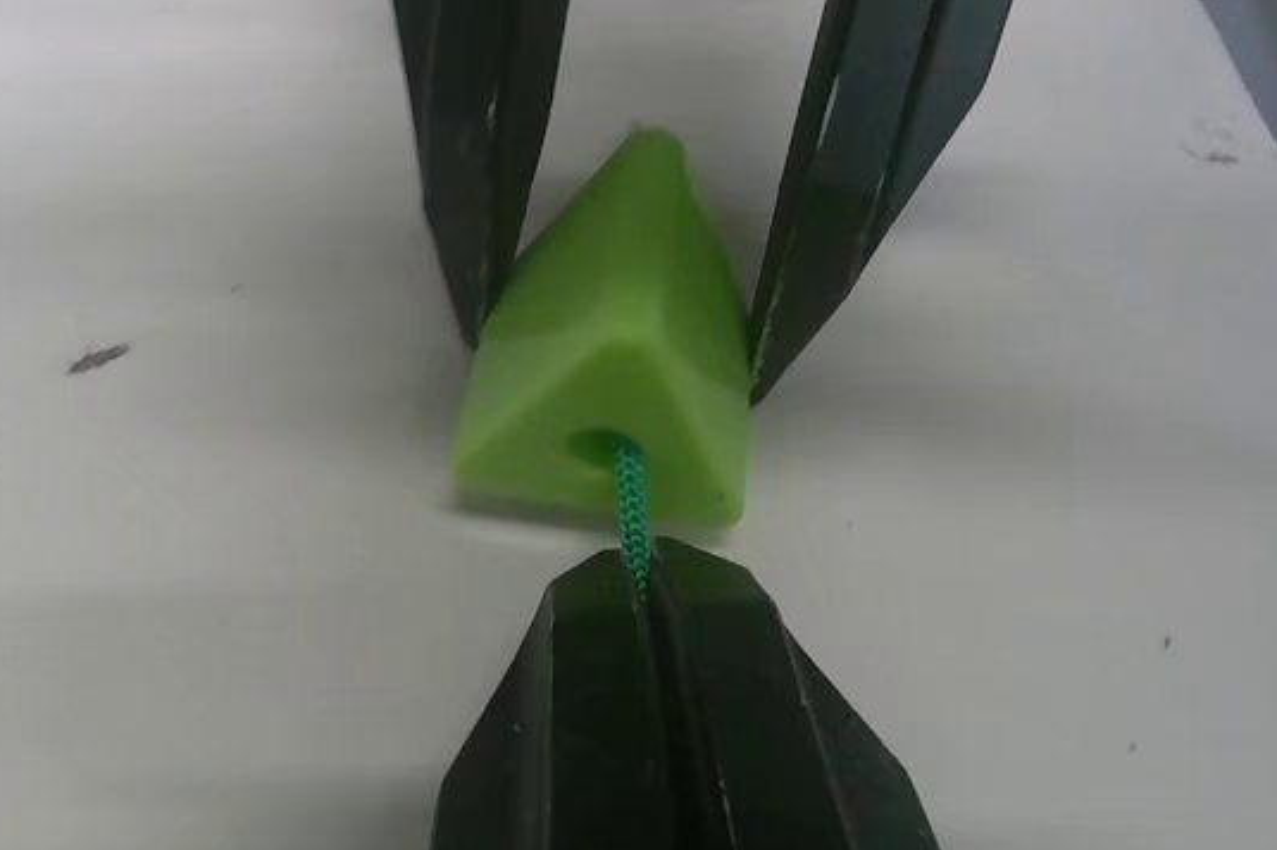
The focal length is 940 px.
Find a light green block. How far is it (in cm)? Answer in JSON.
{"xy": [615, 332], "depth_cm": 8.1}
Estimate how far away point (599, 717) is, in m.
0.065
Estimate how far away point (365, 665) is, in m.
0.093
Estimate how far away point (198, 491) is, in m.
0.103
